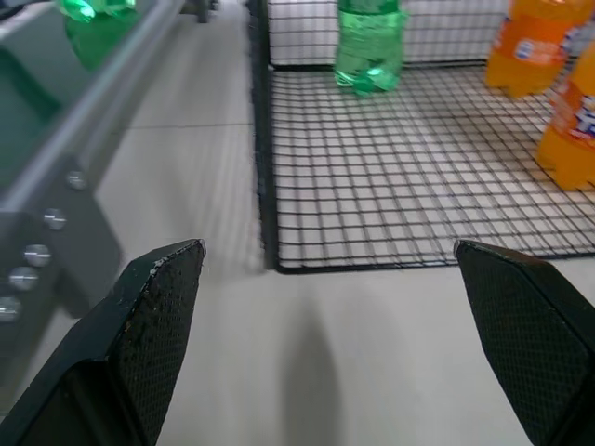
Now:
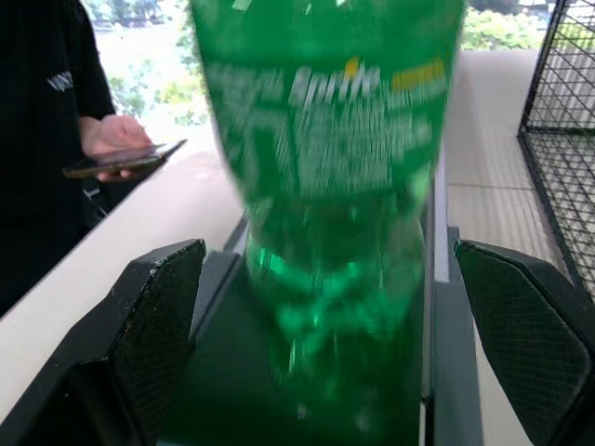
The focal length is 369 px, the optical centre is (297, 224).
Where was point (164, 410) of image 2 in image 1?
on the gripper
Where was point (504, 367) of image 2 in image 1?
on the gripper
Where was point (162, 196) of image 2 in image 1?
out of view
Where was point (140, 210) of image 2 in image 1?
out of view
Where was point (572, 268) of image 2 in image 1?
[274, 192]
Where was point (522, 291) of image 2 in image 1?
on the gripper
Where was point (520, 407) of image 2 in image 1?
on the gripper
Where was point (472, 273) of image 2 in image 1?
on the gripper
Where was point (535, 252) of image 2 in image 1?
[243, 182]
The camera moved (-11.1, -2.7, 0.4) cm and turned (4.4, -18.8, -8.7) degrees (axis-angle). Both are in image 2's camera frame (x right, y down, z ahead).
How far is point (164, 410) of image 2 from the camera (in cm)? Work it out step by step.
Same point in image 1: it moves with the camera, so can't triangulate
Depth by eye ≈ 7.1 cm
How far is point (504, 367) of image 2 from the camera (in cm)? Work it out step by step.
Same point in image 1: it moves with the camera, so can't triangulate
Depth by eye ≈ 7.7 cm
